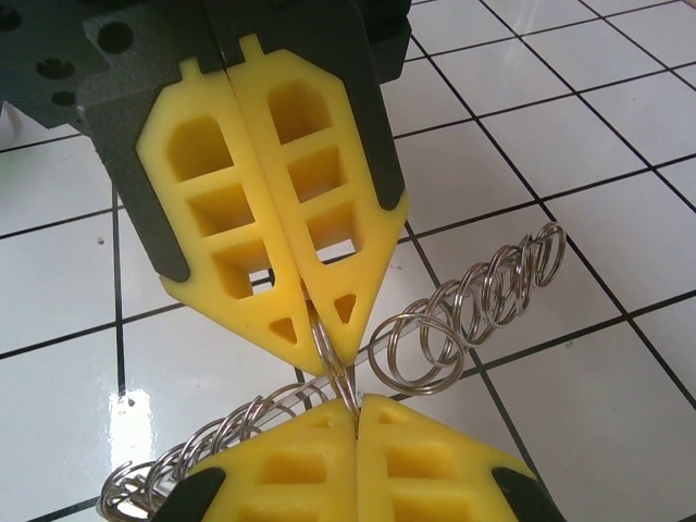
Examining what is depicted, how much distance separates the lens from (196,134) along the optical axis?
8.2cm

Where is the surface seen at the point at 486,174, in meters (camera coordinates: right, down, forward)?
(0.107, -0.070, 0.331)

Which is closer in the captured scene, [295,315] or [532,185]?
[295,315]

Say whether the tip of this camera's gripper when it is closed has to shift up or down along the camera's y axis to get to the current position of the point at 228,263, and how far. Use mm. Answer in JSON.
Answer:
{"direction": "up", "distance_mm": 35}

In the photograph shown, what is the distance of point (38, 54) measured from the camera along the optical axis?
86 millimetres

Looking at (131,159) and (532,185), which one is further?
(532,185)

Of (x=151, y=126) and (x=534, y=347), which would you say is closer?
(x=151, y=126)

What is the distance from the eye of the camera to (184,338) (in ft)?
0.86

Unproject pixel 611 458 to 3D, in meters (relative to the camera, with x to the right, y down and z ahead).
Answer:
(0.136, 0.099, 0.219)

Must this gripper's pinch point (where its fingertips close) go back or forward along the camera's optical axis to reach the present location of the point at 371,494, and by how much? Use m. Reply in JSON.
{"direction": "back", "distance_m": 0.036}

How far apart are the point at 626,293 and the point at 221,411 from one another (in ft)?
0.85

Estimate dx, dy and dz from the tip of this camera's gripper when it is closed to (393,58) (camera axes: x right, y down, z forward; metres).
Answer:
(0.012, -0.098, 0.039)

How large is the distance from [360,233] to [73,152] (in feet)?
1.20

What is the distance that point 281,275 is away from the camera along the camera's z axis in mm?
87

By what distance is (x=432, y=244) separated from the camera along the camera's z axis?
0.973 ft

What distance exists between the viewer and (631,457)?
8.63 inches

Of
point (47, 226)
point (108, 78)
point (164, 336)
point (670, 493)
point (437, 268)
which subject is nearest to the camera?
point (108, 78)

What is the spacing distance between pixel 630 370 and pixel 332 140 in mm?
245

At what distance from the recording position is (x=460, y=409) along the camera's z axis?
0.23 m

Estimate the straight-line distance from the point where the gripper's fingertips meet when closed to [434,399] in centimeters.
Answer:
15.8

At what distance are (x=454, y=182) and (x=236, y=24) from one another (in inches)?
10.65

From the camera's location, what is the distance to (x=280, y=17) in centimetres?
7.8

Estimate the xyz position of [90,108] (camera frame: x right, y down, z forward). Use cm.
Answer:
(-4.6, -2.8, 7.7)

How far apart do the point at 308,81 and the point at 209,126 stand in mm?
21

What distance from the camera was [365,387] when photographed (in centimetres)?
24.3

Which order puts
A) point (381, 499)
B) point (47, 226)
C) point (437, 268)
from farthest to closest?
point (47, 226)
point (437, 268)
point (381, 499)

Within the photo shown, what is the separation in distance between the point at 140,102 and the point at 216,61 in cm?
1.6
